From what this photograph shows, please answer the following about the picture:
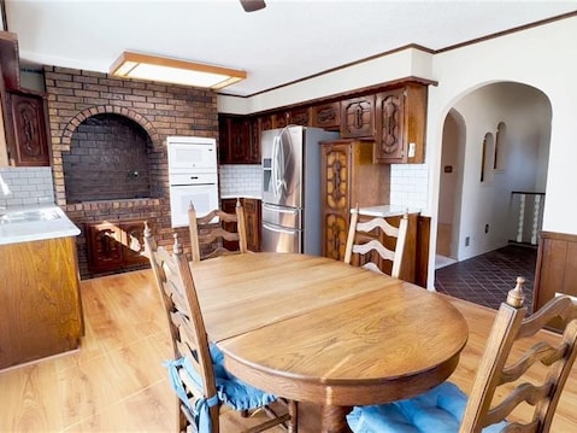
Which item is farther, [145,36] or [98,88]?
[98,88]

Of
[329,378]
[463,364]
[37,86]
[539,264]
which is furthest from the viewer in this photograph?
[37,86]

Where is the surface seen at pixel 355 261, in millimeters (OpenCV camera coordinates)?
(690, 455, 3560)

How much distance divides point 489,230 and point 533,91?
214cm

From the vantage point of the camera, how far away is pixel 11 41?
2222 mm

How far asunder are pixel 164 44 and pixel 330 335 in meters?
2.98

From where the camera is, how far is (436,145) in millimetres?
3376

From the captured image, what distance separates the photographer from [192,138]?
4.62m

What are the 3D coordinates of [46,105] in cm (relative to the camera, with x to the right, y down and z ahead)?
(-258, -118, 377)

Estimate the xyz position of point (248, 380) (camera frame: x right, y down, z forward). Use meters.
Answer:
(-0.12, 0.51, 1.08)

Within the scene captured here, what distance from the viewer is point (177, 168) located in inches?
177

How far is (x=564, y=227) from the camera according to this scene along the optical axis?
2.59 metres

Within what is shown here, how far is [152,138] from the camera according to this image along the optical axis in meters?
4.41

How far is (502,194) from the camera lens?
5283 mm

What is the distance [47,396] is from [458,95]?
381 cm

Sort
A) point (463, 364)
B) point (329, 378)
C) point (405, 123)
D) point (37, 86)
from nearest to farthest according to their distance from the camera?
point (329, 378) < point (463, 364) < point (405, 123) < point (37, 86)

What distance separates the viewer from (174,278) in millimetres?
1244

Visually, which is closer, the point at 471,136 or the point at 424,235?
the point at 424,235

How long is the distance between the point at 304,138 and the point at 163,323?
232 centimetres

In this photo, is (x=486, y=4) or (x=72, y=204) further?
(x=72, y=204)

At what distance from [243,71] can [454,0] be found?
2177 mm

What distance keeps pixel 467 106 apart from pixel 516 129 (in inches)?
56.9

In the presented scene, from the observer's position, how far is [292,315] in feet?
4.42
